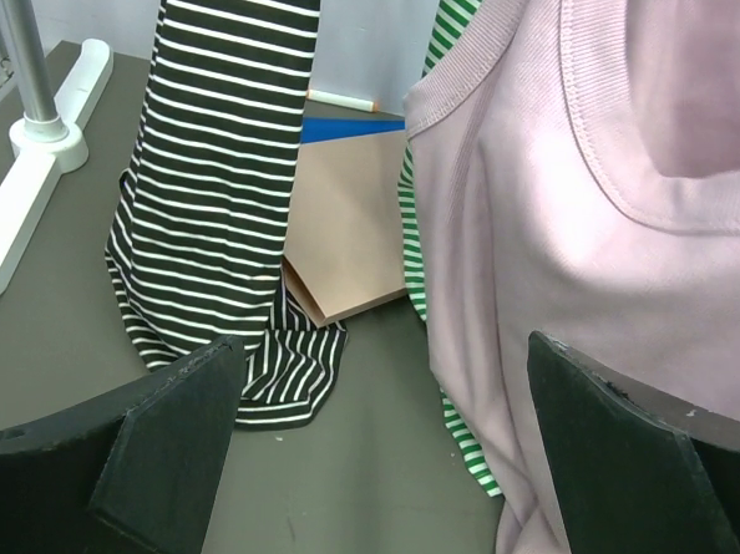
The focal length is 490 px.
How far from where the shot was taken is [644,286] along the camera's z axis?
0.609 ft

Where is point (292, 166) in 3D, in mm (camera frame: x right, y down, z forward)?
(-42, -60, 267)

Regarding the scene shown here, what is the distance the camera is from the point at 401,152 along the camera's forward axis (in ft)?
1.803

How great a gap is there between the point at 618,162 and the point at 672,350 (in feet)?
0.263

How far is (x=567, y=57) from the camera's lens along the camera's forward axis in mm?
198

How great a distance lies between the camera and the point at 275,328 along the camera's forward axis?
0.381 m

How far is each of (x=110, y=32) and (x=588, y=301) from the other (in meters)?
0.654

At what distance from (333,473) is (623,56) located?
29.5 cm

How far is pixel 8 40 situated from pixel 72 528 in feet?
1.445

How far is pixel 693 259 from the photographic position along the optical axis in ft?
0.575

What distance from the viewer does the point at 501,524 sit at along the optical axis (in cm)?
33.6

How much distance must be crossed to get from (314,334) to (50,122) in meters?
0.304

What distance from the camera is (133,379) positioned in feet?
1.124

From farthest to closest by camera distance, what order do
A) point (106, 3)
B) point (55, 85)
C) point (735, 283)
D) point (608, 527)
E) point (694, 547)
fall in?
point (106, 3)
point (55, 85)
point (735, 283)
point (608, 527)
point (694, 547)

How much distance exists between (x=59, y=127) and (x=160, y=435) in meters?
0.453

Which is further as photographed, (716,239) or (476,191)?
(476,191)

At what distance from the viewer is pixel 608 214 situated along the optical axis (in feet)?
0.636

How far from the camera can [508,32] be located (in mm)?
225

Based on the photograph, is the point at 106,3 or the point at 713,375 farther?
the point at 106,3

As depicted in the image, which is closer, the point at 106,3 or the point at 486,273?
the point at 486,273

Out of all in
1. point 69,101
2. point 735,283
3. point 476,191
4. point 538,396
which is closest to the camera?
point 538,396

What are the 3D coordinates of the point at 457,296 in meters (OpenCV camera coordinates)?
(0.051, 0.012, 0.281)

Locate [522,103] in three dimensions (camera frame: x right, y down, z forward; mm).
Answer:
(66, -75, 208)
